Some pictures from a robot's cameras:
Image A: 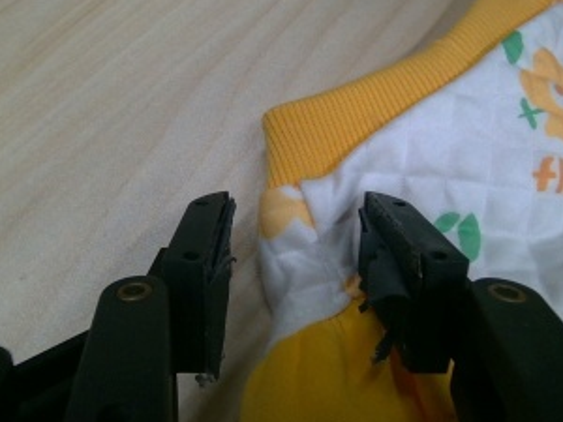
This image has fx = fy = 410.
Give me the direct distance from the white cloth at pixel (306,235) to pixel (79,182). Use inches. 2.8 inches
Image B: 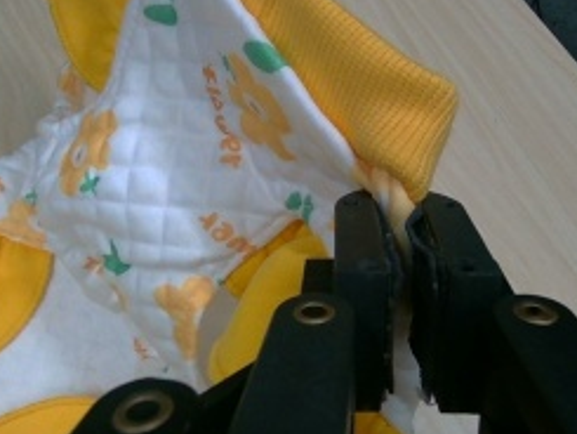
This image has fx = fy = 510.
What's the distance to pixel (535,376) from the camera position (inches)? 2.2 inches
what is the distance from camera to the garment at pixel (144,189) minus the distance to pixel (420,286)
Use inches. 2.3 inches
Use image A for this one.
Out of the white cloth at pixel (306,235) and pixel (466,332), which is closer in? Pixel (466,332)
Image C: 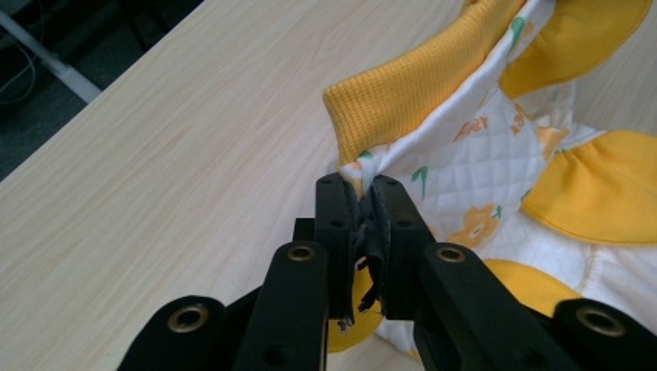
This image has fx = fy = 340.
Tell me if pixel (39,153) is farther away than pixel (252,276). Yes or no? Yes
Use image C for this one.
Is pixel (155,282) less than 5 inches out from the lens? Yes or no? No
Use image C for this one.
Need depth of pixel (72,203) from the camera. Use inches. 10.8 inches
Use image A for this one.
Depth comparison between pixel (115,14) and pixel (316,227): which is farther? Pixel (115,14)
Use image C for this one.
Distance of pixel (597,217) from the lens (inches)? 7.9 inches
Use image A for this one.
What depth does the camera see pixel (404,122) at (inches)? 3.7 inches
